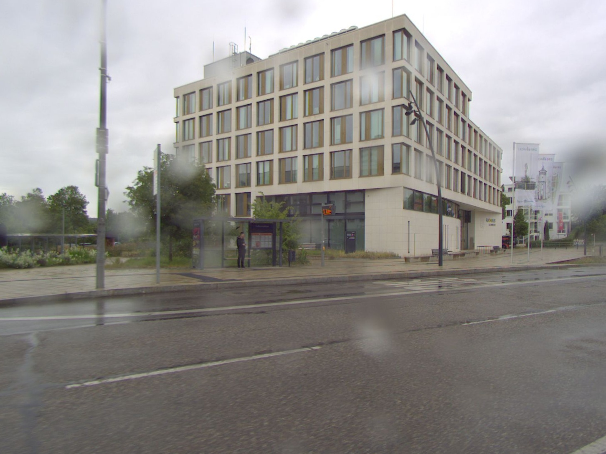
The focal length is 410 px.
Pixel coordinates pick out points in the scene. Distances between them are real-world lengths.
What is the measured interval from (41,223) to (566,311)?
4852 cm

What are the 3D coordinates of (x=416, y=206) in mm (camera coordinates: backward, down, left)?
(-39607, -1884, -10830)

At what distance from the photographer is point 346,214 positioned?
132ft

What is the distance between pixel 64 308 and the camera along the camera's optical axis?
948cm

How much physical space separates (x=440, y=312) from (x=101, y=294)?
7.84 meters

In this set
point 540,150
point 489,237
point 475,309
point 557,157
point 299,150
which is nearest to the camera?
point 475,309

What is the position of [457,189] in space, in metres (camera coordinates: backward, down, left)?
(-51.70, -4.51, -19.18)

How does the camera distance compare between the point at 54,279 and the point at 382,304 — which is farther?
the point at 54,279

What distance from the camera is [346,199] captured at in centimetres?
4083

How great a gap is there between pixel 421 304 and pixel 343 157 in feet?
107

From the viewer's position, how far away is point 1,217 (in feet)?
150

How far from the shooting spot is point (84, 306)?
9683mm

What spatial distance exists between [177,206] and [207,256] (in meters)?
4.19

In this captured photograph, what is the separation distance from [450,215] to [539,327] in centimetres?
4656

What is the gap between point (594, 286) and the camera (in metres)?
11.6

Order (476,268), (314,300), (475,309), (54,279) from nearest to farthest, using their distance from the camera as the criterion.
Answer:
(475,309) < (314,300) < (54,279) < (476,268)

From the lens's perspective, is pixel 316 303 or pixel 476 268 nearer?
pixel 316 303

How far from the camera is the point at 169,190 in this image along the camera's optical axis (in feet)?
70.0

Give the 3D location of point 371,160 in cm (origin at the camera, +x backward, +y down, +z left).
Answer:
(-3865, -603, -637)

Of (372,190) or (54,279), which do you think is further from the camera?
(372,190)

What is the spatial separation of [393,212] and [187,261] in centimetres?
2141

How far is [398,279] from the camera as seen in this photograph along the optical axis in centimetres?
1326

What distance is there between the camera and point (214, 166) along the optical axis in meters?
50.3
